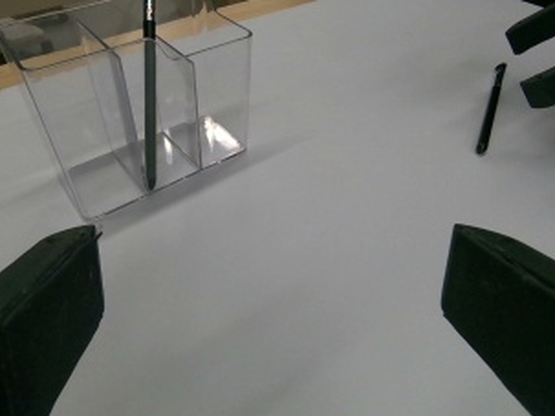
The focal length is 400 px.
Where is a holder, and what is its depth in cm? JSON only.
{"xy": [81, 66], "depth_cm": 18.3}
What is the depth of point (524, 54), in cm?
39.8
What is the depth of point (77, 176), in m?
0.219
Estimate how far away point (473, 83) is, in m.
0.360
